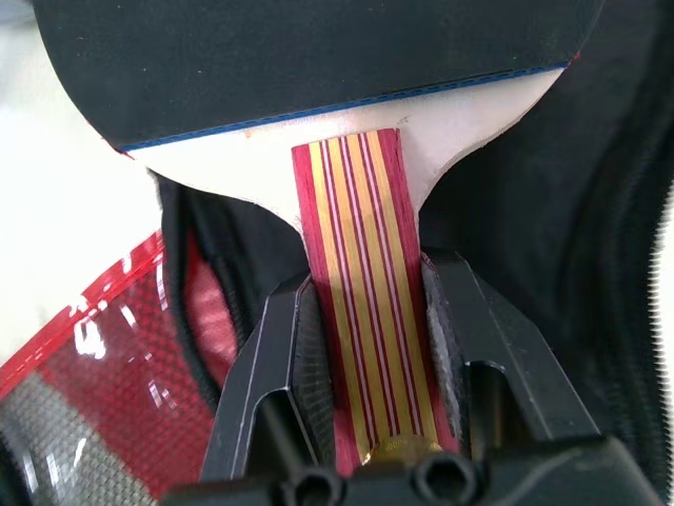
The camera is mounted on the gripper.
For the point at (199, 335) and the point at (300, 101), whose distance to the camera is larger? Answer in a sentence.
Ranking the point at (199, 335) and the point at (300, 101) by depth, the farther comes out as the point at (199, 335).
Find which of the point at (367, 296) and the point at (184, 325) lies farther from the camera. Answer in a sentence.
Of the point at (367, 296) and the point at (184, 325), the one sitting further away is the point at (184, 325).
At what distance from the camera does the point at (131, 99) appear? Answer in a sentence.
The point at (131, 99) appears at a camera distance of 0.099 m.
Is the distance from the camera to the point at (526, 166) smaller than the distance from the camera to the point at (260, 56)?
no
